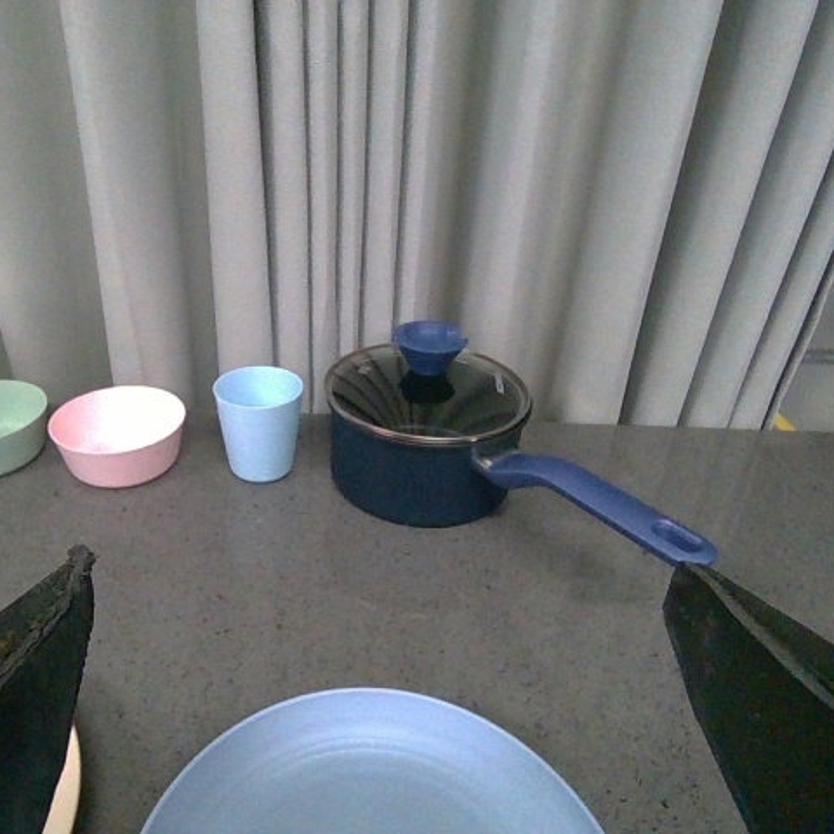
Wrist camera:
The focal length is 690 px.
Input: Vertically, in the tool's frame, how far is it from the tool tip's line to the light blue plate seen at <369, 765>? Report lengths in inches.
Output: 10.6 inches down.
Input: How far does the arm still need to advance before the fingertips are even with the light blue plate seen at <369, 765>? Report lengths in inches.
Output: 5.9 inches.
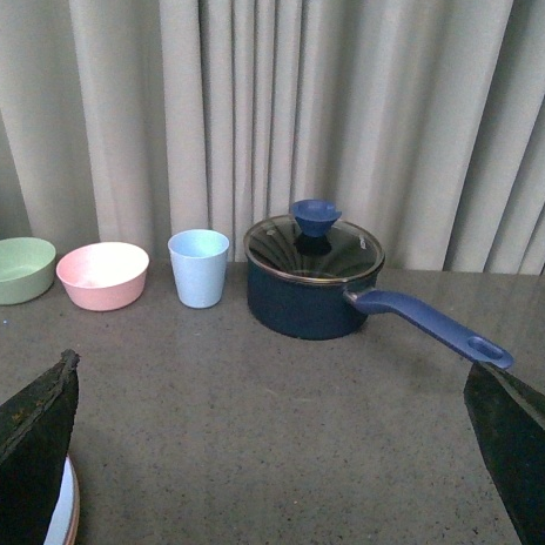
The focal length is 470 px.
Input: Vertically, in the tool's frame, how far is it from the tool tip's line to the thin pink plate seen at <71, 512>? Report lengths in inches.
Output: 9.4 inches down.
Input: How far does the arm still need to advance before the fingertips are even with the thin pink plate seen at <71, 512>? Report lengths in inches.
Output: 4.7 inches.
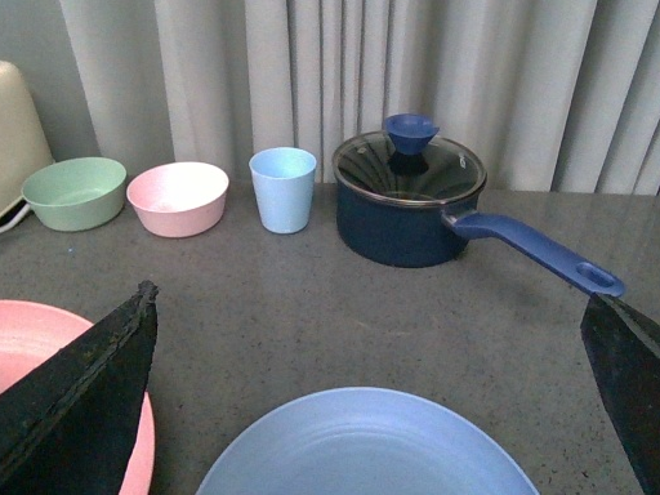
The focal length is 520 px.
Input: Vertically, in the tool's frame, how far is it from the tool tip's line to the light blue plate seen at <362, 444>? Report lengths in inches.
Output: 10.5 inches down.
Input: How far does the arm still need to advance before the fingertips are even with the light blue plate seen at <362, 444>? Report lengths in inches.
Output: 5.8 inches.
